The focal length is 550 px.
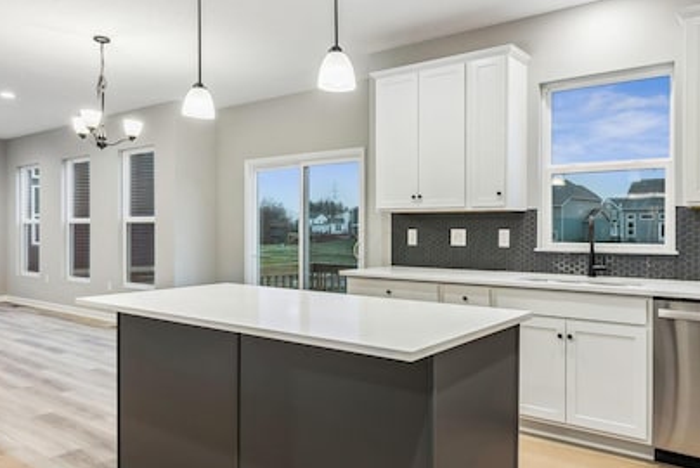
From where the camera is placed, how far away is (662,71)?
321cm

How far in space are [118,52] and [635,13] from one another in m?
4.06

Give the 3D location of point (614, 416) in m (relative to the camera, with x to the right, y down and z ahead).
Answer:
(1.44, 0.99, 2.82)

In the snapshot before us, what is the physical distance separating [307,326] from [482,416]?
0.69m

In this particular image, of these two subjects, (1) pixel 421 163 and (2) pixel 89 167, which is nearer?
(1) pixel 421 163

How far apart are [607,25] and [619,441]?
2551mm

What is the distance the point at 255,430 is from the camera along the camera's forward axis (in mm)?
2128

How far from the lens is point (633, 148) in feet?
11.0

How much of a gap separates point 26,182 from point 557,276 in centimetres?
885

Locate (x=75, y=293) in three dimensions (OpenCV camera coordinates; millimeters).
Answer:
(-3772, 846, 8289)

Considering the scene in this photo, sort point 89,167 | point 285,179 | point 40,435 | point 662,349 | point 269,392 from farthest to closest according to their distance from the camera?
1. point 89,167
2. point 285,179
3. point 40,435
4. point 662,349
5. point 269,392

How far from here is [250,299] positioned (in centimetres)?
267

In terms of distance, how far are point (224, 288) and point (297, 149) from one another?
313 cm

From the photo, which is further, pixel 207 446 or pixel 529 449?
pixel 529 449

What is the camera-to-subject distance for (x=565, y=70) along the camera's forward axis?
11.7 ft

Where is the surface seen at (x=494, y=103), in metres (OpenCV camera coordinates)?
(0.98, -0.87, 3.61)

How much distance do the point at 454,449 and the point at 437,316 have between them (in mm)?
497

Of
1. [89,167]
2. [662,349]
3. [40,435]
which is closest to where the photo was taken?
[662,349]

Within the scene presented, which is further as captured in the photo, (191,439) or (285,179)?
(285,179)

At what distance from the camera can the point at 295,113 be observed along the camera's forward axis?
606cm

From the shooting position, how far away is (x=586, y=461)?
9.24ft

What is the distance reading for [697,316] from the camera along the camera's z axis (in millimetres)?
2513

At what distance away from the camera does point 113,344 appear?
5999 mm
